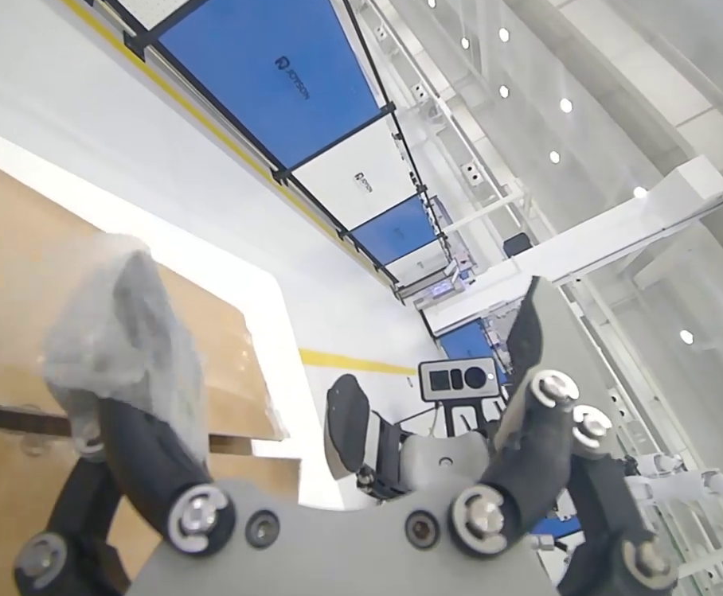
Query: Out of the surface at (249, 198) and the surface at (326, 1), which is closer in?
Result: The surface at (326, 1) sits closer.
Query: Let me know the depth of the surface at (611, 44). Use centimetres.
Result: Roughly 488 cm from the viewpoint.
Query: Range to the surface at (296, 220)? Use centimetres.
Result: Roughly 323 cm from the viewpoint.
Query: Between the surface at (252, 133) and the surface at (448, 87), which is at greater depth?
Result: Probably the surface at (448, 87).
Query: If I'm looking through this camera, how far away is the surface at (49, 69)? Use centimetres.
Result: 126 cm from the camera.
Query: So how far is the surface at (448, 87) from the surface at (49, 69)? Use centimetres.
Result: My estimate is 719 cm.
